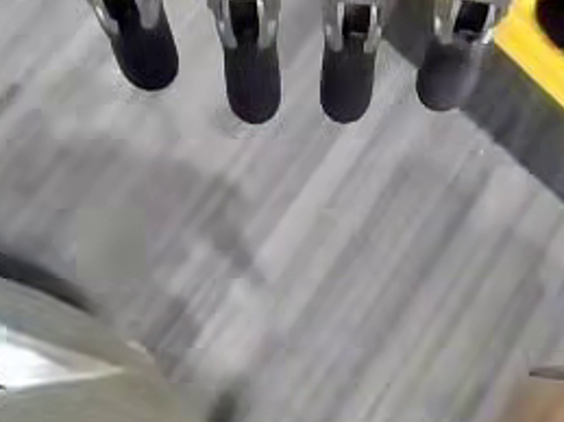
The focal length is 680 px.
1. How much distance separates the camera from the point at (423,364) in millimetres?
692 millimetres
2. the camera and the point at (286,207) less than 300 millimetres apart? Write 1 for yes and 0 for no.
0
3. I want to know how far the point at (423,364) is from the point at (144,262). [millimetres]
303 millimetres
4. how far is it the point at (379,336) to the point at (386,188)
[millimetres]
154 millimetres
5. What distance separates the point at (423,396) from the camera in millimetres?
686 millimetres
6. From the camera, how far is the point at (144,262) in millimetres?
622 millimetres
